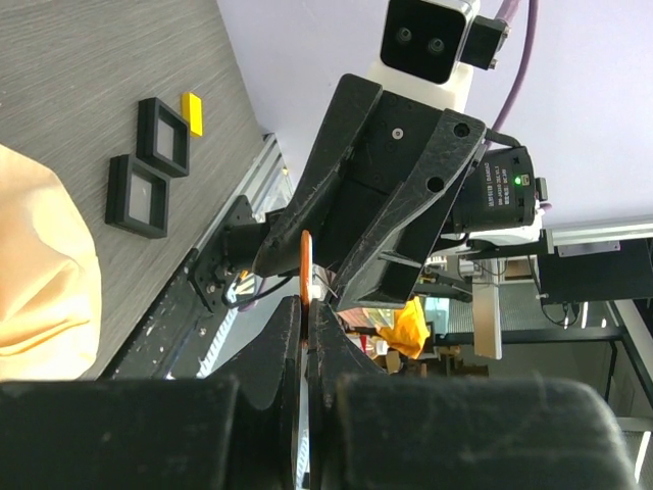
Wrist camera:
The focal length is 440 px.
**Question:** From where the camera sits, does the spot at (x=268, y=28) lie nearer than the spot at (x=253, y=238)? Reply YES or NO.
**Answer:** NO

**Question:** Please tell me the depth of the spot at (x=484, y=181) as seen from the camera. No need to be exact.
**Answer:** 298 millimeters.

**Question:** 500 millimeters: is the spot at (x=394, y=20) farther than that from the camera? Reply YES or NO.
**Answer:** NO

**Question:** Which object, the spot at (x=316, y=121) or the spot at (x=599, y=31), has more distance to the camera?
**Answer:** The spot at (x=316, y=121) is deeper.

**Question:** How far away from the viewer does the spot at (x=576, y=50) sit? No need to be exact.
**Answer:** I'd estimate 676 millimeters.

